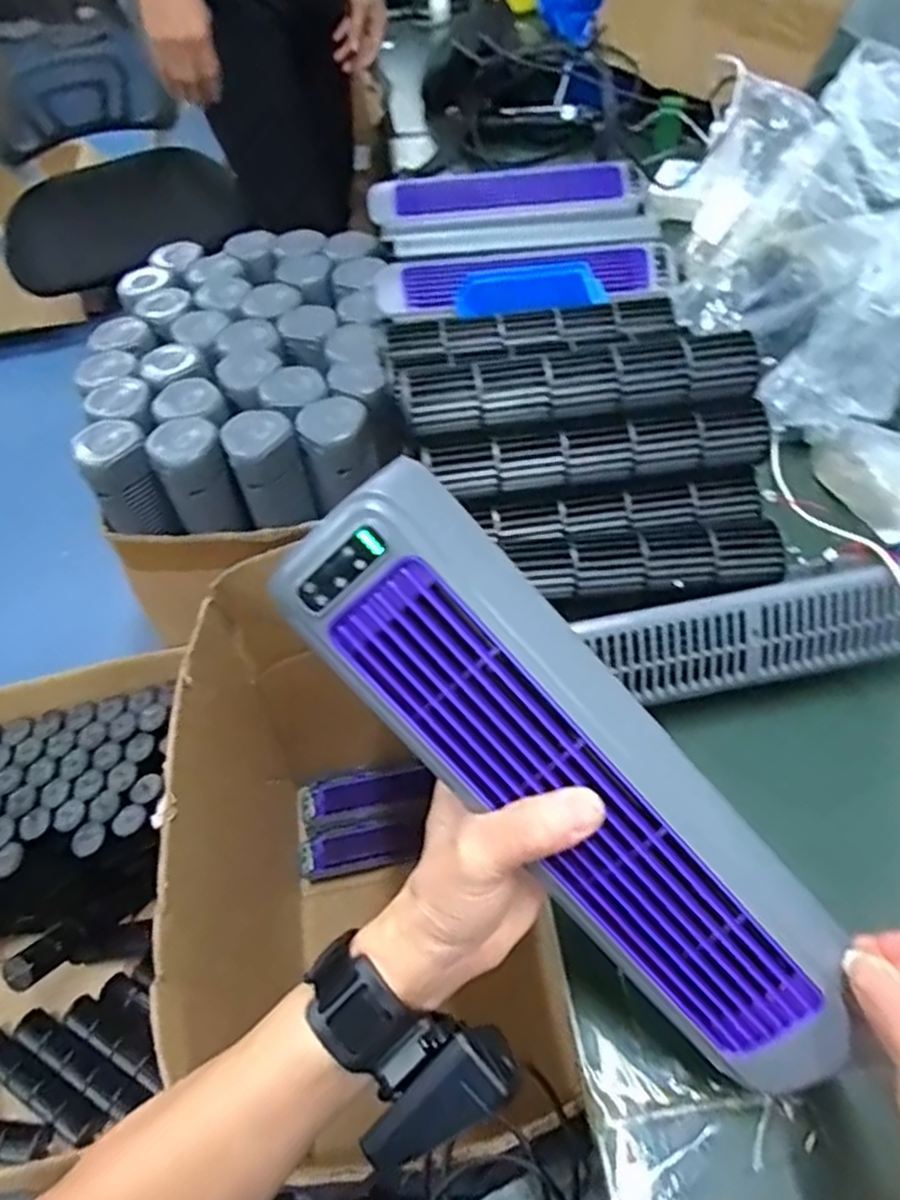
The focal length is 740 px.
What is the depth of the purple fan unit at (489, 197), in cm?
82.7
